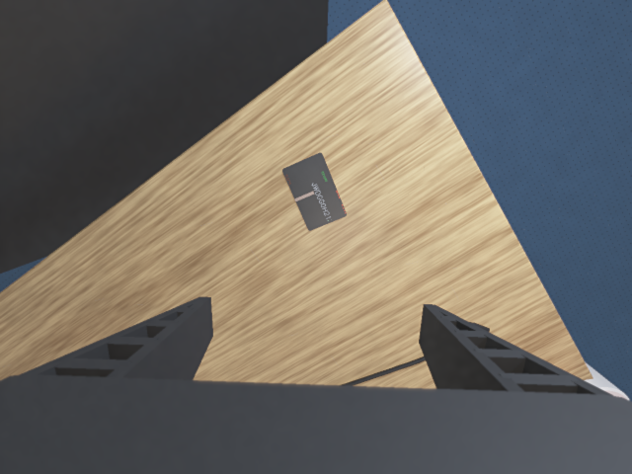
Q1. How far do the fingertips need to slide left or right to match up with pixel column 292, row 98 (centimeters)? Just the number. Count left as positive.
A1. +3.2

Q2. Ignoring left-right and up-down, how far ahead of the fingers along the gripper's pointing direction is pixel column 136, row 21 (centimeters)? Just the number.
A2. 26.7

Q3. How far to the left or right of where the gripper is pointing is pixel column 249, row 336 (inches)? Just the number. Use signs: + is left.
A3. +3.9

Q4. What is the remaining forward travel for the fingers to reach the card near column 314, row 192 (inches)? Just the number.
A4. 11.6

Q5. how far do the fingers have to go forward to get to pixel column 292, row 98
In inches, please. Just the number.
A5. 11.7

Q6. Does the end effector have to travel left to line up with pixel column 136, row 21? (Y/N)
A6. Y.

